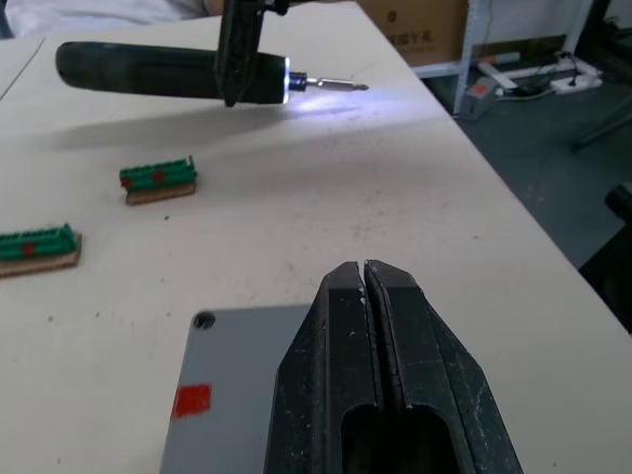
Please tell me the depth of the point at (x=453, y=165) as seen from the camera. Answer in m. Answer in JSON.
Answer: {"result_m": 0.299}
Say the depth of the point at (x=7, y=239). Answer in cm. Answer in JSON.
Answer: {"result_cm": 23.8}
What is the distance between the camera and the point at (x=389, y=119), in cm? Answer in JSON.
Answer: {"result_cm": 34.9}
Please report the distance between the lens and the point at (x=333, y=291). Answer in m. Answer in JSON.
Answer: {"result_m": 0.076}
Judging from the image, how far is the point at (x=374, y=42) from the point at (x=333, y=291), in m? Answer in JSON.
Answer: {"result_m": 0.454}
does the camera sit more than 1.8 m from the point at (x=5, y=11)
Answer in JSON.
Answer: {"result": false}
